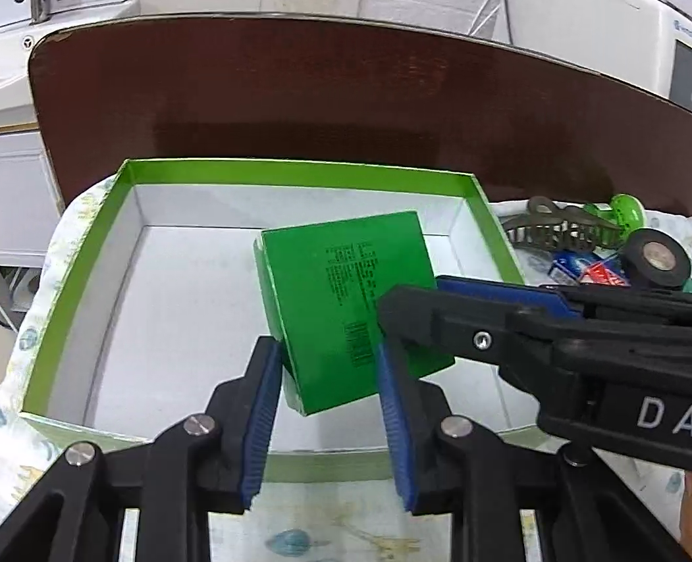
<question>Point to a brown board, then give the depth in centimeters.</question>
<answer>(335, 99), 27.4 centimeters</answer>
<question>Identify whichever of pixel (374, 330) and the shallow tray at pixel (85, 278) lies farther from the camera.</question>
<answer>the shallow tray at pixel (85, 278)</answer>
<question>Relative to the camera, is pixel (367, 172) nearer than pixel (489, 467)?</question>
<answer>nope</answer>
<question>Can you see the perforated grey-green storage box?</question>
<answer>nope</answer>
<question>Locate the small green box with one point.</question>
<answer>(346, 301)</answer>
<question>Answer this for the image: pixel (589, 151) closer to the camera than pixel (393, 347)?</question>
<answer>nope</answer>
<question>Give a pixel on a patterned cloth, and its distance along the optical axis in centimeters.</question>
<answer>(335, 553), 17.3 centimeters</answer>
